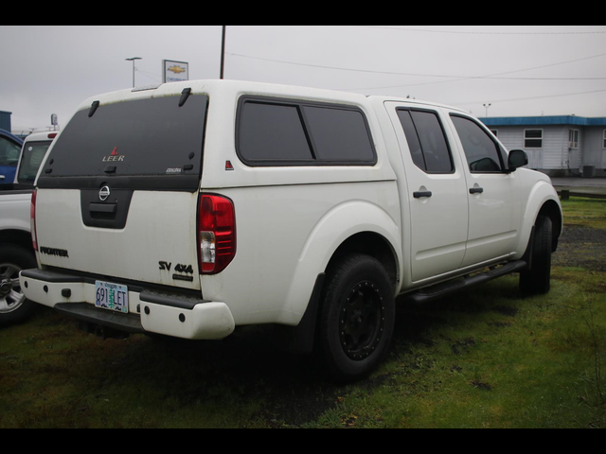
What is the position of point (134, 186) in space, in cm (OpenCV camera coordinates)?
(-103, -25, 348)

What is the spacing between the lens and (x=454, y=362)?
14.6 ft

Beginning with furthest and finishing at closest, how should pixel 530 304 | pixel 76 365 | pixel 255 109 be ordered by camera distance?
pixel 530 304, pixel 76 365, pixel 255 109

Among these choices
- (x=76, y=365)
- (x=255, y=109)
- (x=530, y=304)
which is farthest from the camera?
(x=530, y=304)

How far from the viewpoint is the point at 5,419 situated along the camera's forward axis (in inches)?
140

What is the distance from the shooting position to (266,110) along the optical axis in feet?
11.7

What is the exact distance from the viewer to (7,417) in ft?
11.7

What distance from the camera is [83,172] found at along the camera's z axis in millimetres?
3881

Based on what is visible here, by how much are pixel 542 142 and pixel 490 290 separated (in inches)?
1156

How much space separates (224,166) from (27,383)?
7.71 feet

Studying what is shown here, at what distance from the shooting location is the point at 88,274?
386 centimetres

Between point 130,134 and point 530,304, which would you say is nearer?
point 130,134

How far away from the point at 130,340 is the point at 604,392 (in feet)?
12.5

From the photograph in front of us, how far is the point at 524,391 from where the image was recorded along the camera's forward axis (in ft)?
12.7

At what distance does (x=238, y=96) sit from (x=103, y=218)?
3.91 ft

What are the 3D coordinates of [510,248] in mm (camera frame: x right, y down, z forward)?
(2150, 220, 5879)

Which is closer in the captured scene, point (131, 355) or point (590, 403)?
point (590, 403)

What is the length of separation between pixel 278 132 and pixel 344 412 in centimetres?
182

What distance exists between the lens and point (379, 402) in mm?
3734

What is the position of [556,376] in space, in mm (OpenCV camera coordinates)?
(1821, 1079, 4086)

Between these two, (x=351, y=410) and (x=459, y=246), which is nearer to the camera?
(x=351, y=410)

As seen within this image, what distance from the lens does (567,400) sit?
3.67 metres

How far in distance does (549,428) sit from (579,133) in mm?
36282
